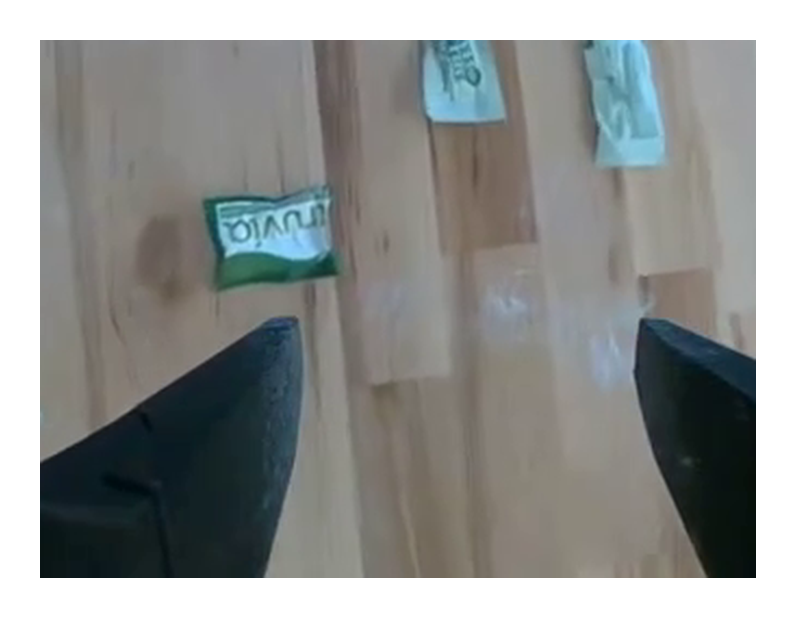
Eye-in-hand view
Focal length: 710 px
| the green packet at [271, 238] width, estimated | 4.6 centimetres |
